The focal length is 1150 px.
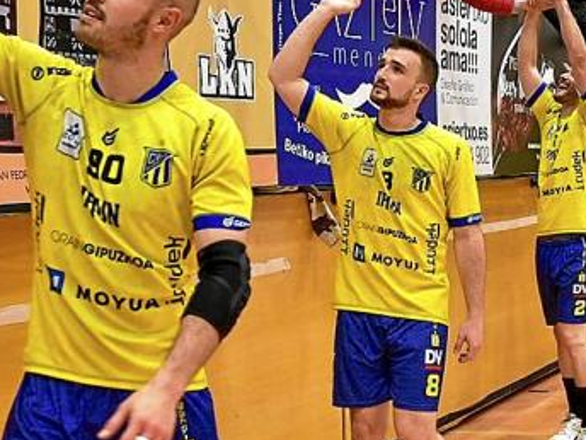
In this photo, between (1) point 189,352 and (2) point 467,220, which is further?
(2) point 467,220

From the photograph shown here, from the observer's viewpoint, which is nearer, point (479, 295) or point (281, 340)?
point (479, 295)

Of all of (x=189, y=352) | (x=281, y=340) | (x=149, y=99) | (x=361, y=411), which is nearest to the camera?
(x=189, y=352)

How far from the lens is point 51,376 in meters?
2.85

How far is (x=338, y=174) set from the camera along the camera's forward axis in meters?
4.76

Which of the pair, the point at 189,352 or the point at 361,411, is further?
the point at 361,411

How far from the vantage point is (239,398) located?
17.1ft

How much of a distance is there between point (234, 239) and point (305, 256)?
3092 millimetres

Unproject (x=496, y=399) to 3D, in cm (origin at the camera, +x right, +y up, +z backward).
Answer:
(146, -129, -819)

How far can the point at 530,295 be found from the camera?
8.92 meters

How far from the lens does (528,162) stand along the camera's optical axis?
8648 millimetres

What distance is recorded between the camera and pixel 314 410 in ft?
19.0

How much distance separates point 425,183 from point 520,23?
3988 mm

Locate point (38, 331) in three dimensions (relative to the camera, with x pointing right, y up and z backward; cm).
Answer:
(-63, -28, -291)

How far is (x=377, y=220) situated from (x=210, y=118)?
5.96ft

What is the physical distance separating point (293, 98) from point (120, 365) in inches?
79.3

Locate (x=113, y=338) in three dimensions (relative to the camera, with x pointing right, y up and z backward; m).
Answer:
(-0.44, -0.29, -2.84)

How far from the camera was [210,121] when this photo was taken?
9.43 feet

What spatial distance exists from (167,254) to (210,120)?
0.35m

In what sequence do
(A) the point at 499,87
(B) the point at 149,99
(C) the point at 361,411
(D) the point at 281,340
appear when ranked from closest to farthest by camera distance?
(B) the point at 149,99
(C) the point at 361,411
(D) the point at 281,340
(A) the point at 499,87

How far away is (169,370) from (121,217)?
556 millimetres

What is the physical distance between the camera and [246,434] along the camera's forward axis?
525cm

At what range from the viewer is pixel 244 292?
2.61 meters
